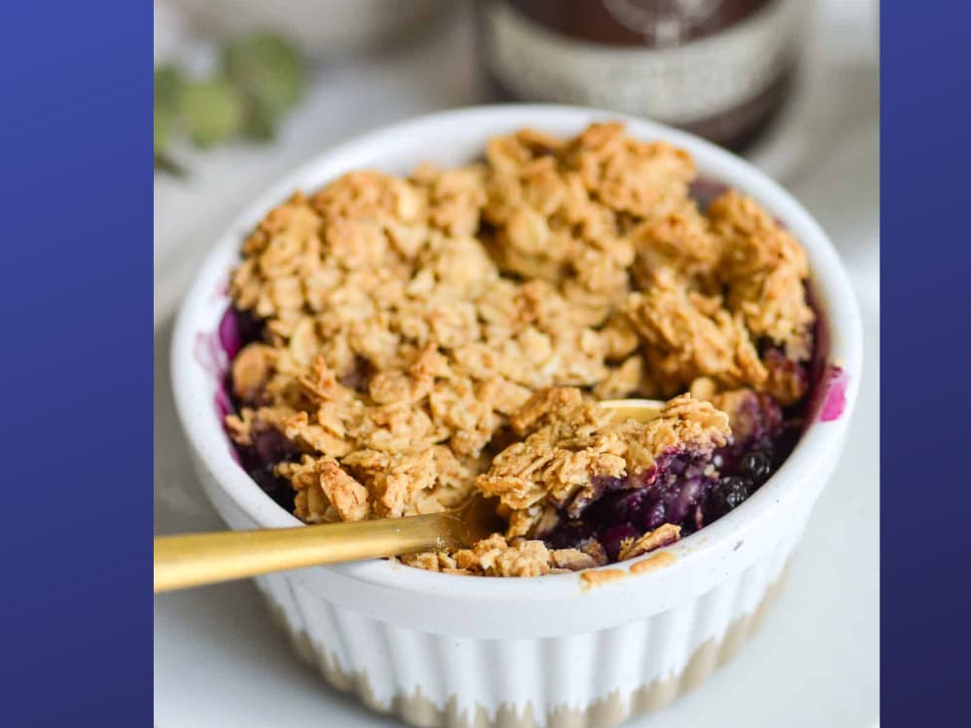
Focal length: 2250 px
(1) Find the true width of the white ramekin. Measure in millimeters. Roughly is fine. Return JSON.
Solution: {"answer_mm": 95}
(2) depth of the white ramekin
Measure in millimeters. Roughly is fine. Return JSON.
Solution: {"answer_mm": 313}
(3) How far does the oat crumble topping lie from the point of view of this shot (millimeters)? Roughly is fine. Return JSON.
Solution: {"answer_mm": 351}
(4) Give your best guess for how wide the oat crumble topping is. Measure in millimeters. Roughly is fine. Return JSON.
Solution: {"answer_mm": 90}
